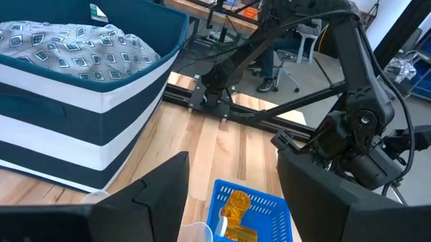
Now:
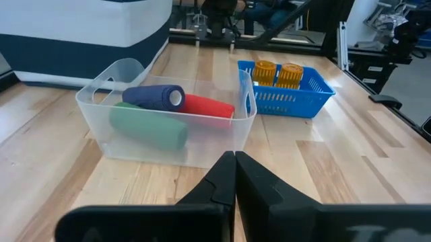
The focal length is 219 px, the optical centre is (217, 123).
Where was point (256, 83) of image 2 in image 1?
[223, 221]
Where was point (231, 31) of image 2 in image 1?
[227, 104]
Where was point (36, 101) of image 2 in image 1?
out of view
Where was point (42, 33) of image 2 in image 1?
[15, 142]
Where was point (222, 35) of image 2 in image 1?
[217, 104]
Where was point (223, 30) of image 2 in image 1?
[219, 101]
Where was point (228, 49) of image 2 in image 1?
[219, 122]
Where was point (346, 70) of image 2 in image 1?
hidden
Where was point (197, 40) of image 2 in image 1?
[190, 107]
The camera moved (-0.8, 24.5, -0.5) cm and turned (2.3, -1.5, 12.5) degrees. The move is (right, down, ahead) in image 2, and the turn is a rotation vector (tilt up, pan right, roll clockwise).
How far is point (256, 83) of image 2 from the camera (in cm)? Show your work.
In image 1: (223, 221)
Lens distortion: small
Without the rotation = (223, 221) rotated by (-2.3, 1.5, -12.5) degrees = (251, 228)
Parallax in y = 228 - 83 = 145 px
Pixels from centre = 228 - 123 = 105 px
Depth = (focal length × move down - pixels from centre × move ahead) / parallax = (219 × 24.5 - 105 × (-0.5)) / 145 = (5365.5 - (-52.5)) / 145 = 5418 / 145 = 37.4 cm
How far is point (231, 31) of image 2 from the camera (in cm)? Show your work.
In image 1: (227, 104)
Lens distortion: small
Without the rotation = (227, 104) rotated by (-2.3, 1.5, -12.5) degrees = (229, 110)
Parallax in y = 110 - 31 = 79 px
Pixels from centre = 110 - 123 = -13 px
Depth = (focal length × move down - pixels from centre × move ahead) / parallax = (219 × 24.5 - (-13) × (-0.5)) / 79 = (5365.5 - 6.5) / 79 = 5359 / 79 = 67.8 cm
